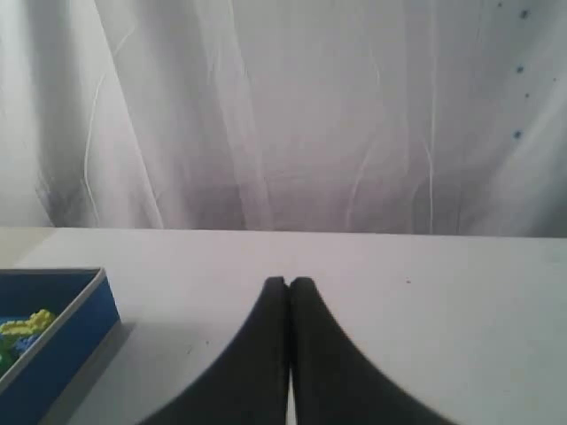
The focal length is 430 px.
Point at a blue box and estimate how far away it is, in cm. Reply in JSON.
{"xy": [87, 288], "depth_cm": 54.6}
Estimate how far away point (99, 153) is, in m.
0.933
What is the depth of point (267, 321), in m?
0.090
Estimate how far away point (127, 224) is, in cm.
100.4
